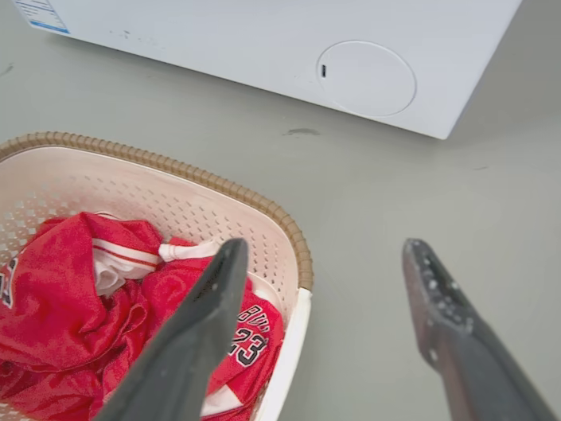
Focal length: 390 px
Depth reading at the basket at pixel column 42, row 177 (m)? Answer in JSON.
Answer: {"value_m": 0.371}
